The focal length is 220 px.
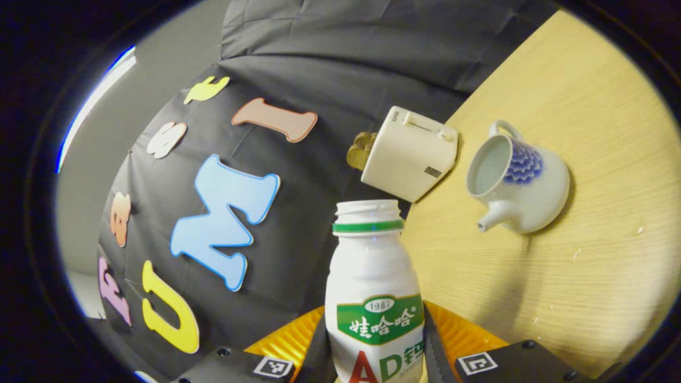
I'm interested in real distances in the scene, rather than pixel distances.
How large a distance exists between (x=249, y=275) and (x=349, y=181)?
1.319 feet

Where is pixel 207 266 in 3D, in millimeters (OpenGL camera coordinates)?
(-391, -224, -495)

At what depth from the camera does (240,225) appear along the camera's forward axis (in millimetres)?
537

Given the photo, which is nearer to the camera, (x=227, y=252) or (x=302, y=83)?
(x=227, y=252)

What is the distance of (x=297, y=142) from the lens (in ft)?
2.077

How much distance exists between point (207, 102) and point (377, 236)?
3.193 ft

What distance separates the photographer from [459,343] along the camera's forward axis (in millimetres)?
65

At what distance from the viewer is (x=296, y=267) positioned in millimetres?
508

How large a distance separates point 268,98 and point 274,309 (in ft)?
2.592

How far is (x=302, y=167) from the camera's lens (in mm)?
604

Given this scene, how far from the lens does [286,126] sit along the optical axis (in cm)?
64.9

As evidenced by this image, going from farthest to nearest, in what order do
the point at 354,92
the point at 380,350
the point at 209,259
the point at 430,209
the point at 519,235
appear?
the point at 354,92, the point at 209,259, the point at 430,209, the point at 519,235, the point at 380,350

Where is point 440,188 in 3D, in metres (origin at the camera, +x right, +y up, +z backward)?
(0.195, 0.010, -0.386)

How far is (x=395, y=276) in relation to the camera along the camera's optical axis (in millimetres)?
93

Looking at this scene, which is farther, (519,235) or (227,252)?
(227,252)

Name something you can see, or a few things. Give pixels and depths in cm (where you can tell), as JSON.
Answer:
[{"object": "bottle", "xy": [375, 309], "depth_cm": 8.4}, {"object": "table", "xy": [585, 250]}, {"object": "toaster", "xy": [409, 152], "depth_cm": 35.7}, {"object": "teapot", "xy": [520, 186], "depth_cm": 9.2}]

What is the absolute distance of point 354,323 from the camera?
3.34 inches
